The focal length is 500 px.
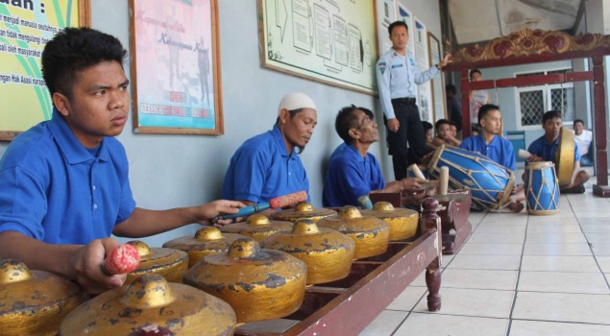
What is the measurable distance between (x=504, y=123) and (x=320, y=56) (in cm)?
1080

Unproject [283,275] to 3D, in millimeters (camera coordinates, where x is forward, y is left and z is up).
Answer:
(942, 40, -200)

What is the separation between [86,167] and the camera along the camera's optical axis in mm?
1426

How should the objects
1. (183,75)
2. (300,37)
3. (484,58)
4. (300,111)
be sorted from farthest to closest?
(484,58) > (300,37) > (300,111) > (183,75)

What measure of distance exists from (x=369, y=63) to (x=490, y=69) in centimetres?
981

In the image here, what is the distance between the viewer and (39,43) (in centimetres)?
169

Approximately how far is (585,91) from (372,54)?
8071 millimetres

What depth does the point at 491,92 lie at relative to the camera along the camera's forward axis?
42.3ft

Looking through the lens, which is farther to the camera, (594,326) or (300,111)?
(300,111)

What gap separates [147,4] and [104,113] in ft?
3.24

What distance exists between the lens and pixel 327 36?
3861 mm

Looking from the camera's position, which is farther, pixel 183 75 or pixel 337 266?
pixel 183 75

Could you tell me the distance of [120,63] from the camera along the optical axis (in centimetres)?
140

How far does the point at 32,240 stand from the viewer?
41.9 inches

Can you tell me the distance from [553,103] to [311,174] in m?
10.9

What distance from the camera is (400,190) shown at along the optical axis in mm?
3082

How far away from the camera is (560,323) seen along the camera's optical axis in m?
1.74

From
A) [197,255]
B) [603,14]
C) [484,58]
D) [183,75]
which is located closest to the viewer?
[197,255]

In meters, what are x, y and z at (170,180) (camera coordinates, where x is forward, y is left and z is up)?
(2.28, 0.61, -0.05)

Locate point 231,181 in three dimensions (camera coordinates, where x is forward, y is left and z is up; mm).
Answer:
(2553, 370, -71)

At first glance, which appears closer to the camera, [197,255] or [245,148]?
[197,255]

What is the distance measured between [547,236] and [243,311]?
2.98m

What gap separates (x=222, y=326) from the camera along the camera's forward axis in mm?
726
